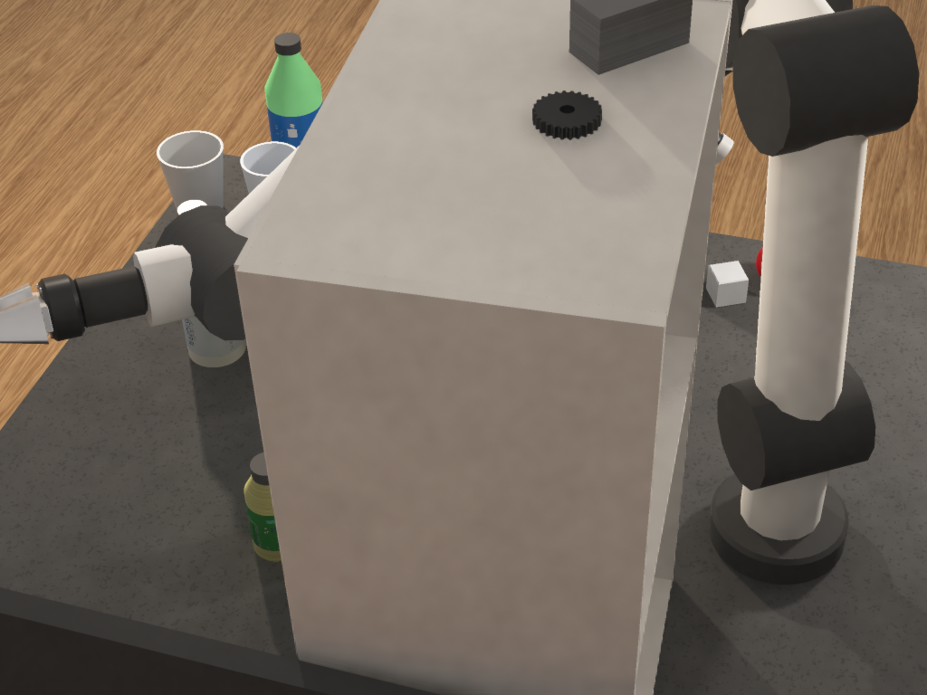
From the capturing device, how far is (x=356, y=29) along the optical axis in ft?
11.414

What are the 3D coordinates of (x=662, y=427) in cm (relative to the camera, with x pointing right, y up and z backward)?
(14.7, -5.9, -112.7)

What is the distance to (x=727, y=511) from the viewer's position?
1.426 meters

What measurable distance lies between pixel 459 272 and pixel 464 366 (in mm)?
51

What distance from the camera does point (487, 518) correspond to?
0.888 meters

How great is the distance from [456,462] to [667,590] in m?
0.581

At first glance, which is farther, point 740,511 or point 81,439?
point 81,439

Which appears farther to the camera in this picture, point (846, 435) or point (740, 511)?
point (740, 511)

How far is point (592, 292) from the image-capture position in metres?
0.784

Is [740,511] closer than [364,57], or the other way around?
[364,57]

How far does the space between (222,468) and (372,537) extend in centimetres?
63.9

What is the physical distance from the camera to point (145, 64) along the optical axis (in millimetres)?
3387

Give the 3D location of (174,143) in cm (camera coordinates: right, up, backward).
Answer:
(-34.7, 24.5, -182.7)

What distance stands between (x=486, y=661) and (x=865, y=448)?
49.4 cm

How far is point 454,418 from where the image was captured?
839 mm

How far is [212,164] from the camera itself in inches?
70.29

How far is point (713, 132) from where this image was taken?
107.3 cm
